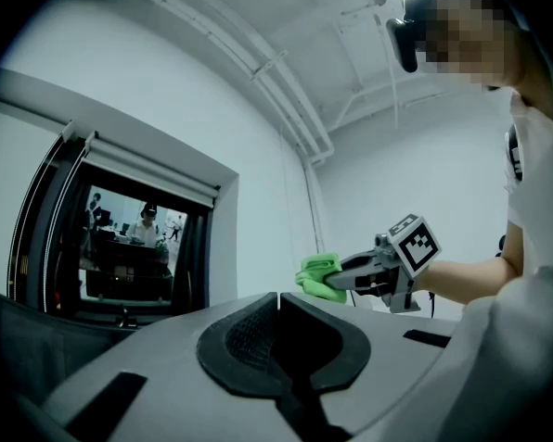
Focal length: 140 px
Out of the cloth near <320, 277> and pixel <338, 210>, closest to the camera is the cloth near <320, 277>.
Out of pixel <160, 166> and pixel <291, 129>, closest to the camera is pixel <160, 166>.
Out of pixel <375, 229> and pixel <312, 181>, closest to the camera is pixel <375, 229>.
The distance from pixel <375, 229> to the cloth near <320, 277> is 1.59 m.
Seen from the camera, pixel <397, 215> lies at a depth of 1.32 m.
